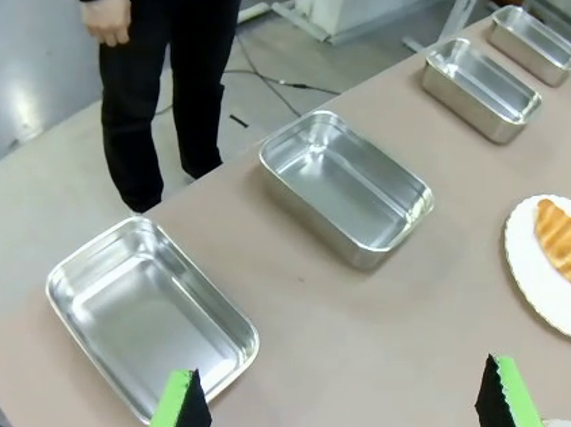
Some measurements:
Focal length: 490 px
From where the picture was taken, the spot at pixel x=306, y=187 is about 58.4 cm away.
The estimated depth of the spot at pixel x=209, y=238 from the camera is 52.8 cm.
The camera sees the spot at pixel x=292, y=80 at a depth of 208.3 cm.
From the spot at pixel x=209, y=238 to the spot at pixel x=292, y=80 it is 167.3 cm.
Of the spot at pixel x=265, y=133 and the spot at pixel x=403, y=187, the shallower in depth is the spot at pixel x=403, y=187.
